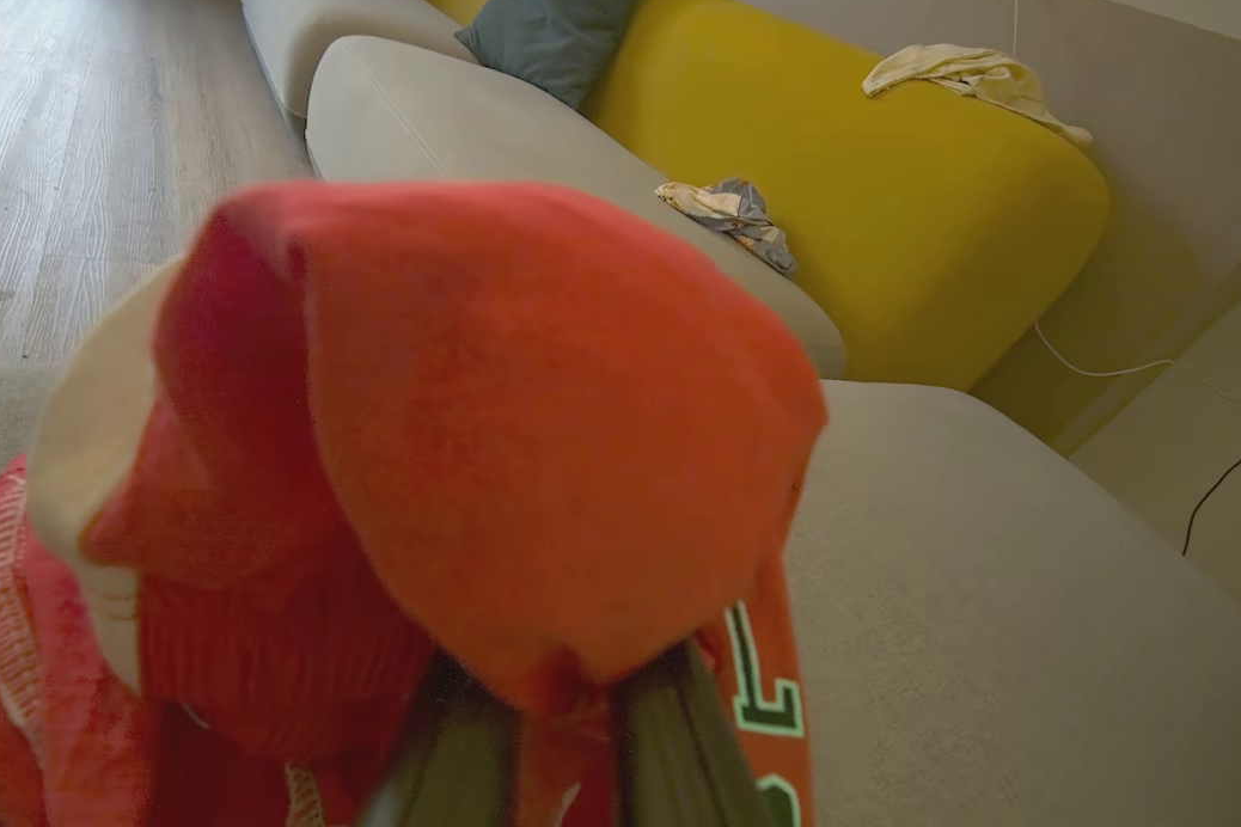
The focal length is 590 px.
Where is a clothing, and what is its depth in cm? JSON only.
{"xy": [978, 72], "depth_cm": 81.7}
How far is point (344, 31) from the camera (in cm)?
126.9
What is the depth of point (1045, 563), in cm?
44.8
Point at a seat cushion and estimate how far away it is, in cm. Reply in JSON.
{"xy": [415, 117], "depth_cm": 84.9}
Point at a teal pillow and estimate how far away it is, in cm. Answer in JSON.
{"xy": [543, 34], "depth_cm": 126.4}
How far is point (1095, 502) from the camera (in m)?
0.588
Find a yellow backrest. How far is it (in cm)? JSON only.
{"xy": [936, 201], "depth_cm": 76.8}
